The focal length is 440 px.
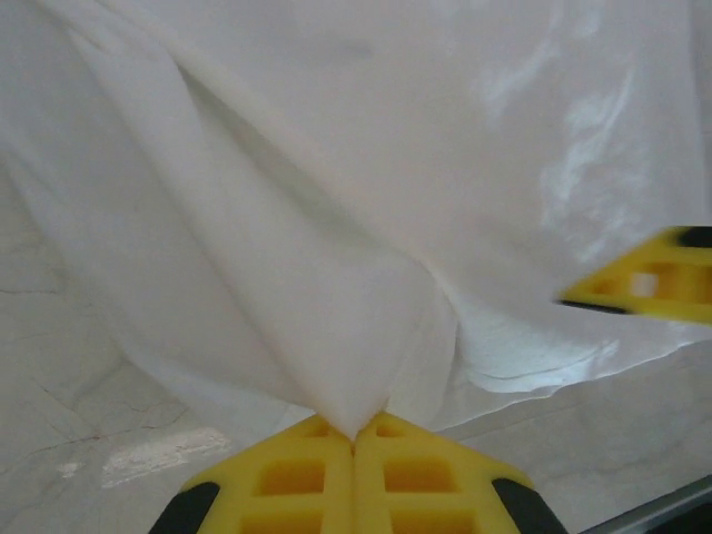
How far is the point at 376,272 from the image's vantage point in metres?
0.226

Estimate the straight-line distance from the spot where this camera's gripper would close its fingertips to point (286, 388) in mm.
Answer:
129

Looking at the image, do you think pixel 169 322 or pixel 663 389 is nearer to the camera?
pixel 169 322

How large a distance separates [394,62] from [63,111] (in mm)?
151

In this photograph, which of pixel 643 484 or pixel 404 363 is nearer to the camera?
pixel 404 363

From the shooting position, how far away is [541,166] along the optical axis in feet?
0.833

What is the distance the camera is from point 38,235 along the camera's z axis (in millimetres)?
177

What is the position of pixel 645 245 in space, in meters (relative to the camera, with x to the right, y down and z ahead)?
(0.091, -0.007, 0.132)

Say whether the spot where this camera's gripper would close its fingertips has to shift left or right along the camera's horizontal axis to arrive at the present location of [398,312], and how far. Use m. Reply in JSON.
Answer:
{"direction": "right", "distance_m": 0.025}

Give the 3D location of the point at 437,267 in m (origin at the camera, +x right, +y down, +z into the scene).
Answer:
(0.048, -0.001, 0.239)

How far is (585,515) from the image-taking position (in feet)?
0.950

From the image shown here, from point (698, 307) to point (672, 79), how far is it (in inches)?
9.44

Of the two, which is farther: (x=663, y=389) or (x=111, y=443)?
(x=663, y=389)

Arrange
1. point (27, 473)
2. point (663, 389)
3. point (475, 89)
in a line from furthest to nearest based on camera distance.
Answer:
point (663, 389)
point (475, 89)
point (27, 473)

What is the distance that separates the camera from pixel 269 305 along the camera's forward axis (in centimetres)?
20.8

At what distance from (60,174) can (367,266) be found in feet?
0.464

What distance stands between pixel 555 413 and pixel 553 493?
54 millimetres

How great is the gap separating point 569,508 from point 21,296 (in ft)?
1.091

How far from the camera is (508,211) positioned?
0.249 m

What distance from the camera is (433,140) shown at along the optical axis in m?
0.230

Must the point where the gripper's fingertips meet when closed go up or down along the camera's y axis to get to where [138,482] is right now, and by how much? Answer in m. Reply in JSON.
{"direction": "down", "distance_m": 0.062}

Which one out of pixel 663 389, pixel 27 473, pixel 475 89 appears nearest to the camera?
pixel 27 473

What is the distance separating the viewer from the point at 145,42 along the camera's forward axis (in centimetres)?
18.2

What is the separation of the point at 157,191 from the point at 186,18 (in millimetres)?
76

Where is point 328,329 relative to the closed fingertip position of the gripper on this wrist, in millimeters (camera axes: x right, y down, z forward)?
(-11, -5, 124)

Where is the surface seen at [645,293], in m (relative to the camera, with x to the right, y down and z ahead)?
(0.093, 0.008, 0.136)

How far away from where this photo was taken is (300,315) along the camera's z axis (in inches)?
8.37
